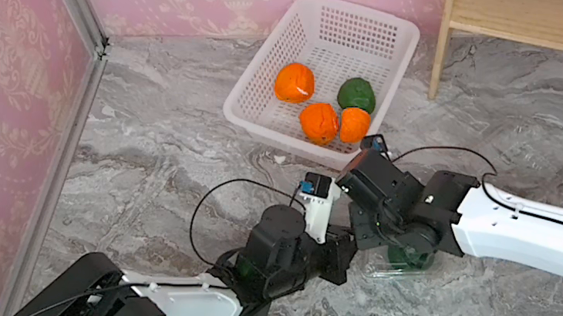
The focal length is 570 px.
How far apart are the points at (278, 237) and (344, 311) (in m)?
0.260
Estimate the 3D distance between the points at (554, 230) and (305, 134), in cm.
58.0
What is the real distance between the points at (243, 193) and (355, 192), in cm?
38.2
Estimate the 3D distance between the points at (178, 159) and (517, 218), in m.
0.678
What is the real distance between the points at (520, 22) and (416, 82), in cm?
26.3
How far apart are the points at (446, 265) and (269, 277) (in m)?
0.344
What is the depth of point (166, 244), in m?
0.940
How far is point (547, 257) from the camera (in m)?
0.528
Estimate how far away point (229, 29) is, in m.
1.250
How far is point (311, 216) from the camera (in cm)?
79.6
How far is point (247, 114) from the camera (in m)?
1.045
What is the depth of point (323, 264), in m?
0.779
